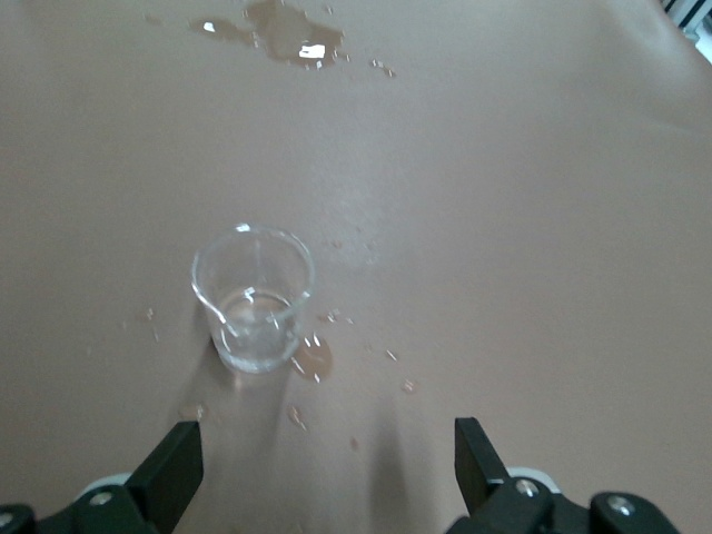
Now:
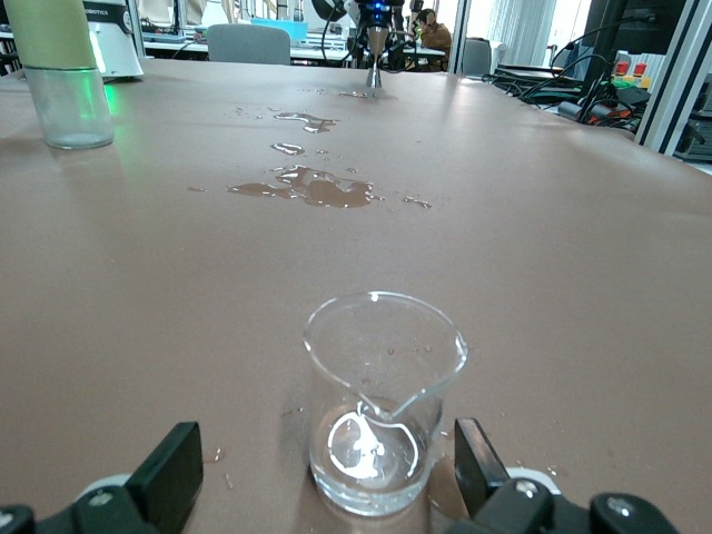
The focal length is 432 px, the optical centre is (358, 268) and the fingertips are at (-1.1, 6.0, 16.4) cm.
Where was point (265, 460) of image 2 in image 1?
[183, 322]
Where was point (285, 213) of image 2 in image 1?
[243, 67]
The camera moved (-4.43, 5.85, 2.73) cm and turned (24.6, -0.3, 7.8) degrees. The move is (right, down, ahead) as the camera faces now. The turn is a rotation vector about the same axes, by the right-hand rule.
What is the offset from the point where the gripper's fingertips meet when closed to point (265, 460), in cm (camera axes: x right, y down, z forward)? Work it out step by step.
Match in image 1: (183, 322)
Lens distortion: small
With the camera's turn undone = (183, 322) rotated by (-24.6, 0.3, -7.8) degrees = (179, 564)
Disparity in y = 564 - 460 = 104 px
Pixels from centre = 564 - 268 = 296 px
Depth = (focal length * move down - pixels from centre * move ahead) / disparity = (432 * 5.85 - 296 * 2.73) / 104 = (2527.2 - 808.08) / 104 = 1719.12 / 104 = 16.5 cm
Right of the camera = (x - centre x) * depth / focal length = (265 - 358) * 16.5 / 432 = -3.6 cm
Down from the camera = (y - centre y) * depth / focal length = (460 - 268) * 16.5 / 432 = 7.3 cm
Offset = (right, down, depth) - fingertips = (-3.6, 7.3, 16.5) - (-1.1, 6.0, 16.4) = (-2.5, 1.3, 0.1) cm
Would the fingertips close on that exact spot? maybe
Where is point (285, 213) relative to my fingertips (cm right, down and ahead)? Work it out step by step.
Match in image 1: (243, 67)
Lens distortion: small
With the camera's turn undone = (243, 67) rotated by (-24.6, 0.3, -7.8) degrees = (243, 280)
Disparity in y = 280 - 213 = 67 px
Pixels from centre = 280 - 268 = 12 px
Depth = (focal length * move down - pixels from centre * move ahead) / disparity = (432 * 5.85 - 12 * 2.73) / 67 = (2527.2 - 32.76) / 67 = 2494.44 / 67 = 37.2 cm
Right of the camera = (x - centre x) * depth / focal length = (285 - 358) * 37.2 / 432 = -6.3 cm
Down from the camera = (y - centre y) * depth / focal length = (213 - 268) * 37.2 / 432 = -4.7 cm
Offset = (right, down, depth) - fingertips = (-6.3, -4.7, 37.2) - (-1.1, 6.0, 16.4) = (-5.2, -10.7, 20.8) cm
Would the fingertips close on that exact spot? no
